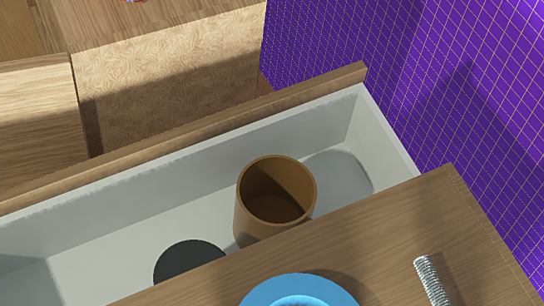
**Question:** Order the spot at pixel [487, 31] and the spot at pixel [442, 245] by distance to the camera: which is closest?
**Answer:** spot at pixel [442, 245]

**Question:** The mug at [272, 199] and the spot at pixel [271, 43]: which is further from the camera?
**Answer:** spot at pixel [271, 43]

**Question:** Range to the spot at pixel [63, 242], in cm? A rough figure will do. Just the number.
**Answer:** 90

**Question:** What's the depth to the spot at pixel [135, 152], in cm? A rough figure will do. Just the number.
**Answer:** 84

**Question:** distance from the mug at [272, 199] to the spot at pixel [487, 31], in cm? A rough figure will do. Just the number.
**Answer:** 37

**Question:** So how far away from us is the spot at pixel [182, 14] in this picture, in cm? A rough figure will do. Just the number.
**Answer:** 85

**Question:** What distance is the spot at pixel [414, 148] from the camera at, in cm? A rough figure will do. Just the number.
**Answer:** 142

**Question:** Checking: how far is the spot at pixel [135, 152] from the spot at pixel [414, 148], in cm? A rough figure will do. Just the number.
**Answer:** 68

